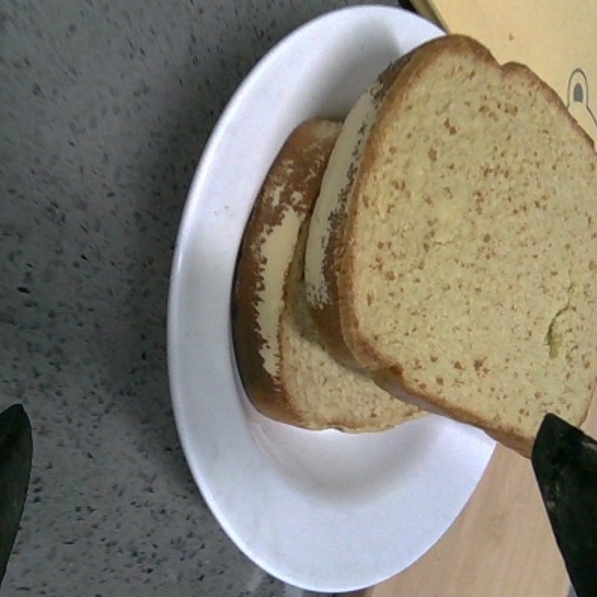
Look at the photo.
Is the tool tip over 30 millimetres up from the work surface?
Yes.
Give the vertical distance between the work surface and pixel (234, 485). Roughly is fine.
28 millimetres.
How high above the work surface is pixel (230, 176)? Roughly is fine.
28 millimetres.
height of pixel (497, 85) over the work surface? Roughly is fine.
65 millimetres.
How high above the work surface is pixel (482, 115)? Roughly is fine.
64 millimetres.
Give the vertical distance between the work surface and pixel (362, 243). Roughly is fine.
55 millimetres.
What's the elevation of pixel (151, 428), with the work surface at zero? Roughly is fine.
0 millimetres.
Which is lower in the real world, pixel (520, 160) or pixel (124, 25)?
Pixel (124, 25).
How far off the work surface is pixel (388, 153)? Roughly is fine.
56 millimetres.
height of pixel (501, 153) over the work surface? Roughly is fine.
66 millimetres.
